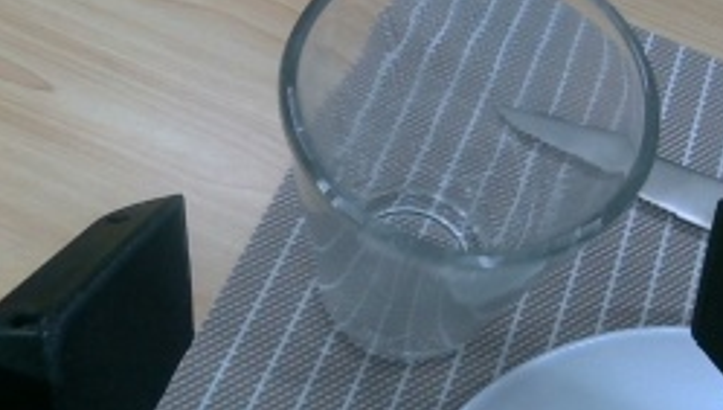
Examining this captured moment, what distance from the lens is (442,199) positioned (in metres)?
0.211

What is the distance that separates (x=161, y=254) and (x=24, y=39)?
0.625 ft

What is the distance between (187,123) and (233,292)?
0.065 metres

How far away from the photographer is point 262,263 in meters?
0.205

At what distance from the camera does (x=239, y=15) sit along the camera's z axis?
9.59 inches

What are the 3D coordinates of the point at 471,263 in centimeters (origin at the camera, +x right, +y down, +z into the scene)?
(1.8, 0.9, 10.3)

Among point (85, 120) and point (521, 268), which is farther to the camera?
point (85, 120)

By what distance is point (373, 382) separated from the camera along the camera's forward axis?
192mm

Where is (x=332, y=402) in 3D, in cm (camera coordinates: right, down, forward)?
(-0.9, 5.9, 18.9)

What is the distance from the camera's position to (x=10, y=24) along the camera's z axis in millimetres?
238

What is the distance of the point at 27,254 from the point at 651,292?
0.203m

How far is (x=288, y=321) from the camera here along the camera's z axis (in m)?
0.198

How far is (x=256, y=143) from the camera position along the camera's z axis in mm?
223

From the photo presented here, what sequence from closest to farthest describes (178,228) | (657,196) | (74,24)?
(178,228), (657,196), (74,24)

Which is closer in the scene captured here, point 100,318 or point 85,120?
point 100,318

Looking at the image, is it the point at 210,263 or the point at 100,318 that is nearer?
the point at 100,318

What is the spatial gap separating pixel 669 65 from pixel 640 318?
0.104 m

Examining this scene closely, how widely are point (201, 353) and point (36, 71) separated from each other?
0.401 ft

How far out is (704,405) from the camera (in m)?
0.184

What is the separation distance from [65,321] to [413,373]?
0.142 meters

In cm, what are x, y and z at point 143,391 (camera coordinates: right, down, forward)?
(-2.8, 2.4, 8.3)

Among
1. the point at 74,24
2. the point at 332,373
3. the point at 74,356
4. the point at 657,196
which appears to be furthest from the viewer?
the point at 74,24

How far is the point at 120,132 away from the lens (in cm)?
22.2
